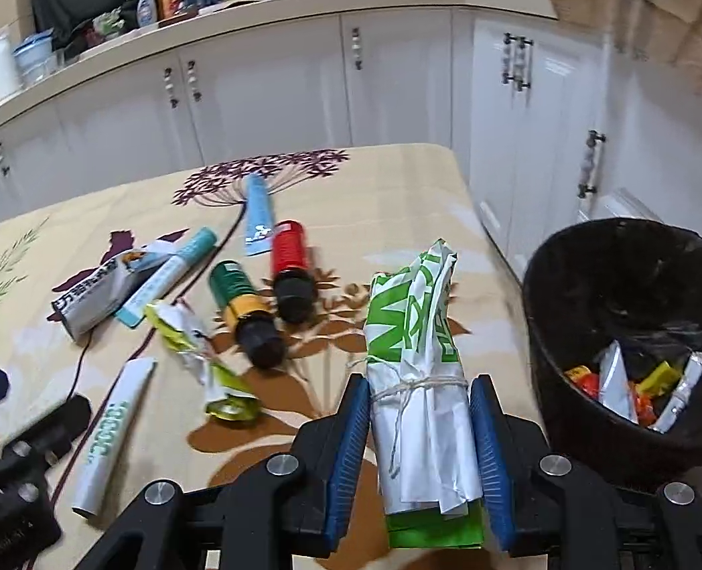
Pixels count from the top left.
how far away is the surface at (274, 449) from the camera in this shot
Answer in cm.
Depth: 16.3 centimetres.
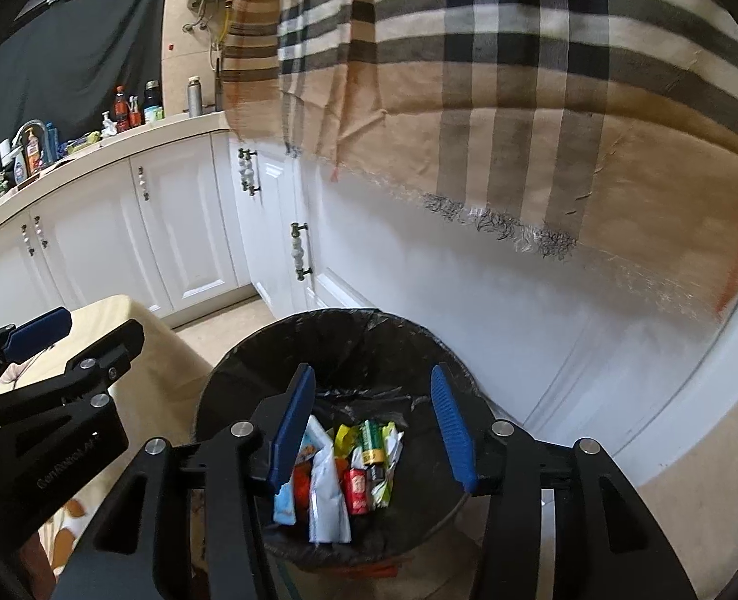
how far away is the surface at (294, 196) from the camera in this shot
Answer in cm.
Depth: 52.8 centimetres.
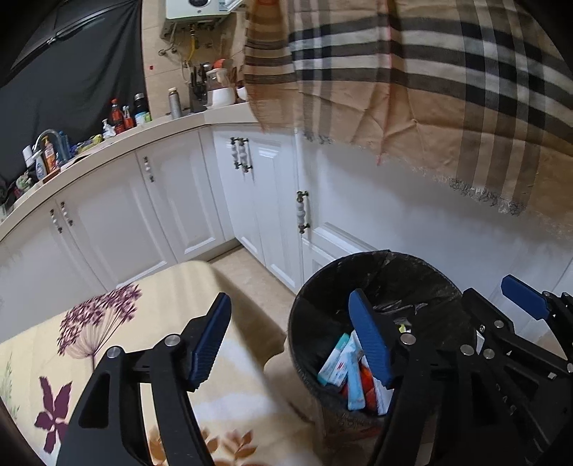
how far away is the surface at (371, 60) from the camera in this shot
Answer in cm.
Depth: 19.3 centimetres.
